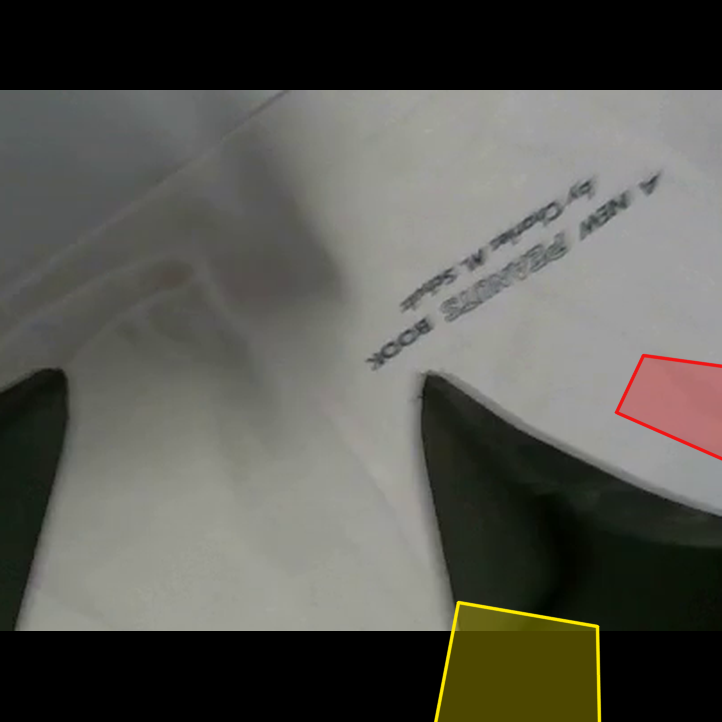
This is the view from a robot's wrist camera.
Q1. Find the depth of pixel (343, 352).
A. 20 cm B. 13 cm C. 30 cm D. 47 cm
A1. A

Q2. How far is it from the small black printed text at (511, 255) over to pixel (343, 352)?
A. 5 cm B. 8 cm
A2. A

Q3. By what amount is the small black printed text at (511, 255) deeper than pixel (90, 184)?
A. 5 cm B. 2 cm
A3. A

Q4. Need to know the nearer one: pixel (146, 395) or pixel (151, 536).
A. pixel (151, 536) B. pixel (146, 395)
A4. B

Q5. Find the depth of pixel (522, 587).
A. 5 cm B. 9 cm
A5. B

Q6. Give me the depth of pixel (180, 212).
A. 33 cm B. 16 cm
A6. B

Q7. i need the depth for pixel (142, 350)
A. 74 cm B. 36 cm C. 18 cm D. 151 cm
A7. C

